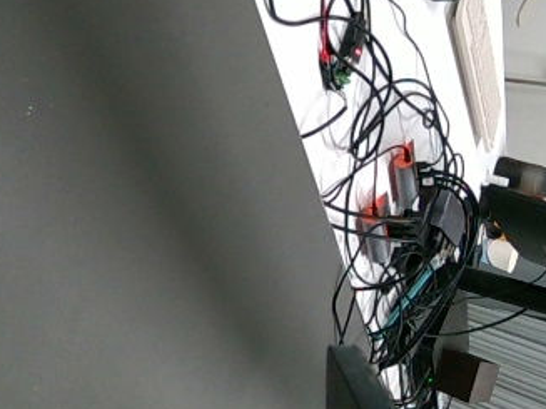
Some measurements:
<question>Please compare pixel 62,12 and pixel 262,326 and say which is nearer to the camera. Tell me briefly.</question>
<answer>Closer: pixel 62,12</answer>
<question>Based on this photo, what's the distance between pixel 262,326 and pixel 24,134 (cm)? Tell me briefly.</question>
<answer>About 42.5 centimeters apart.</answer>
<question>Pixel 281,32 is how far from the camera (cm)? Tell me briefly.</question>
<answer>65.0 centimeters or so.</answer>
